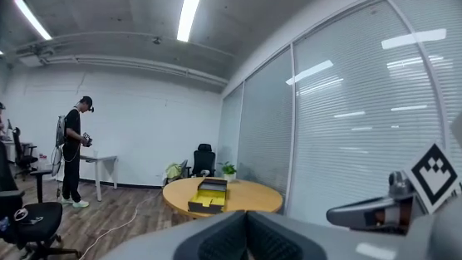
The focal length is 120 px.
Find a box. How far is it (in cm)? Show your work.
Position in the image: (207, 195)
Edges: (195, 194), (226, 198)
Size in the image = √((226 − 195)² + (198 − 194)²) = 31 px
True size ≈ 21.6 cm
Distance from the camera = focal length × true size / size in the image = 120 × 21.6 / 31 = 83.6 cm
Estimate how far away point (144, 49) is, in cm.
207.7
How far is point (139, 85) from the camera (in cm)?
230.4
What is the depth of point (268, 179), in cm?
136.4
